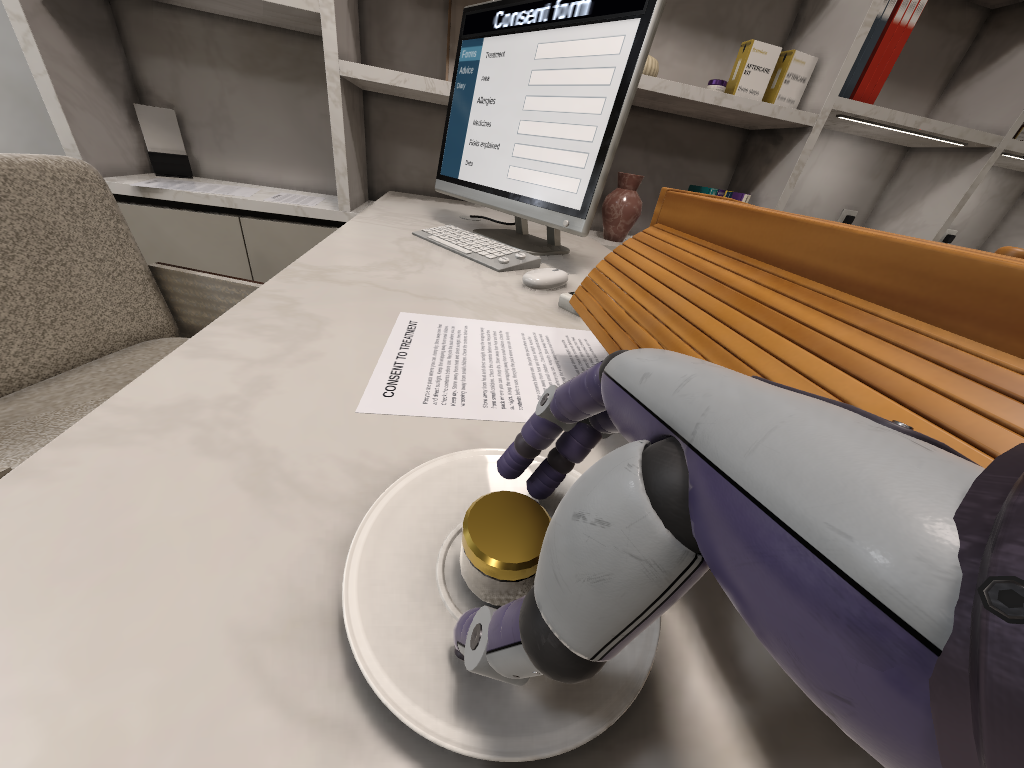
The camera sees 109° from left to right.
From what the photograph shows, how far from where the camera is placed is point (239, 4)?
1.003 m

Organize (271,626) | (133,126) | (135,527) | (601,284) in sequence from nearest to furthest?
(271,626)
(135,527)
(601,284)
(133,126)

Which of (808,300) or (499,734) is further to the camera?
(808,300)

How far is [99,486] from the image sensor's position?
0.203 meters

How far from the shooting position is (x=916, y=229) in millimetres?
1616

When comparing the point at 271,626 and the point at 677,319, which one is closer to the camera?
the point at 271,626

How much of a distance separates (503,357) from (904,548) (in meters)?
0.364

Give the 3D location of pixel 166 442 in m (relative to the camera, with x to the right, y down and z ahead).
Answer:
(-0.220, 0.037, 0.235)

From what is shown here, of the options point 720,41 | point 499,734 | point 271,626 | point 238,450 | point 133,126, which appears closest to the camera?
point 499,734

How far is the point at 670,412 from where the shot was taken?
0.276 ft

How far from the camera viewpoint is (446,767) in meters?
0.130

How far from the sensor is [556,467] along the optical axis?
0.647ft

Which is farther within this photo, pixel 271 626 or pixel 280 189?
pixel 280 189

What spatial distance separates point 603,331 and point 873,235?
0.165m

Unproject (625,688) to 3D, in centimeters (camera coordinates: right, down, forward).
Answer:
(4.3, 11.6, 14.1)

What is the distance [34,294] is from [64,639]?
896mm

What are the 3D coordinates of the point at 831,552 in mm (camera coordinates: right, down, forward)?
(40, 21, 46)

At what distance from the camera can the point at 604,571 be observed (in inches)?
3.07

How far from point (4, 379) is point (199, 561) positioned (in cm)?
86.8

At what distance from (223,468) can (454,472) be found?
0.140m

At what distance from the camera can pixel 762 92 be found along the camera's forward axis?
4.171 ft

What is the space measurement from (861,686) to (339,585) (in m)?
0.192

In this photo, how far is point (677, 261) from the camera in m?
0.286
